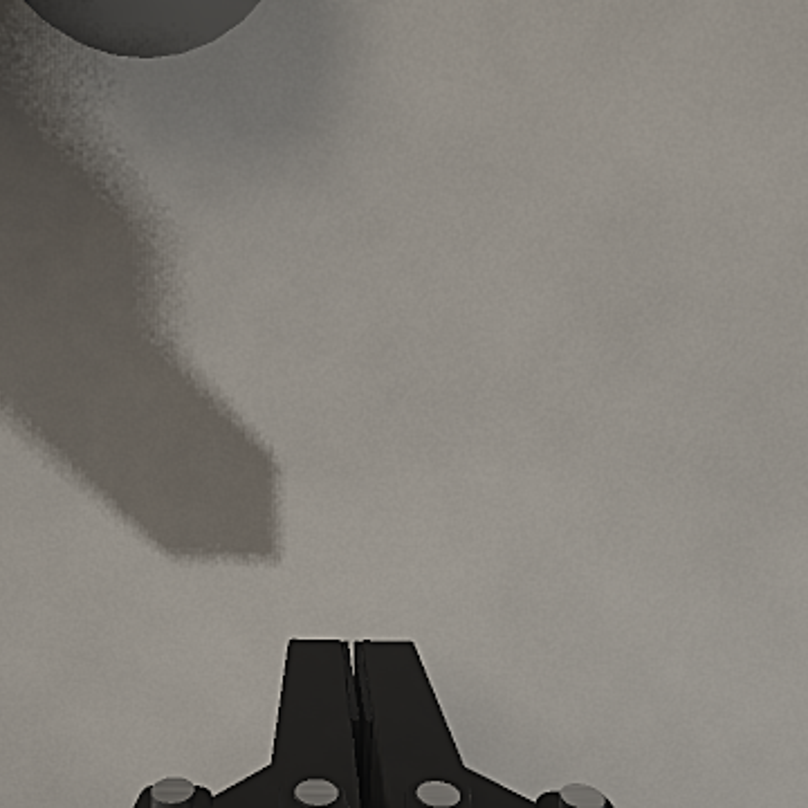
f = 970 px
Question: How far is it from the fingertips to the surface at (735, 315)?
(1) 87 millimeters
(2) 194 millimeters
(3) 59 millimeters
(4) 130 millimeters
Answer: 1

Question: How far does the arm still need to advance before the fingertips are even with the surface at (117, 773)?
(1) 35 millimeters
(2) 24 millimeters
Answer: 2

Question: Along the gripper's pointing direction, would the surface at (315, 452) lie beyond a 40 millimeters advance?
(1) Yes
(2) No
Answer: 2

